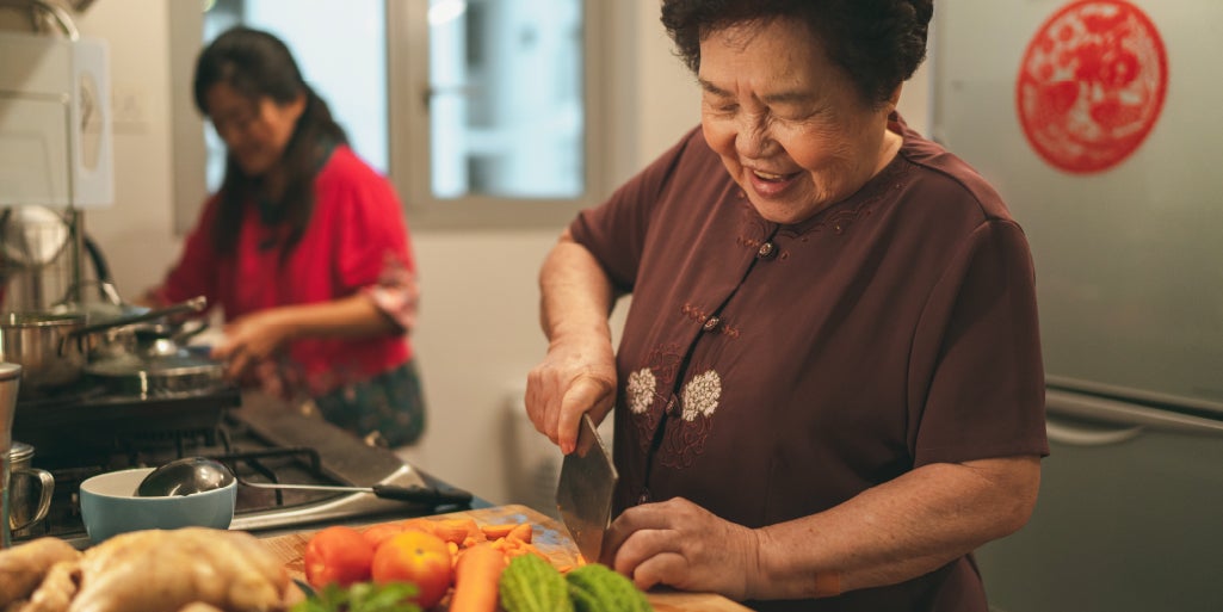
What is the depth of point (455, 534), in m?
1.110
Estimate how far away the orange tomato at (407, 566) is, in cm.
92.2
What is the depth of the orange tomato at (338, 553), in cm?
94.7
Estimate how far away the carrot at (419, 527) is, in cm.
111.4
